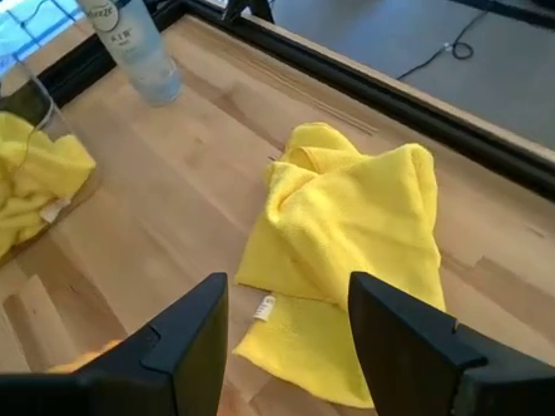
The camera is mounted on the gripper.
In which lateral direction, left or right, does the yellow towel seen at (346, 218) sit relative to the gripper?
Right.
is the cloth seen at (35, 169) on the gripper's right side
No.
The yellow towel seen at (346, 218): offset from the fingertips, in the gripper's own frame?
0.061 metres to the right; 0.056 metres down; 0.205 metres forward.
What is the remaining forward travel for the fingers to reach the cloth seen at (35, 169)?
0.289 metres.
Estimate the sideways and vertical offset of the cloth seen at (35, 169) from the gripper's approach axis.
0.225 metres to the left; 0.036 metres down.
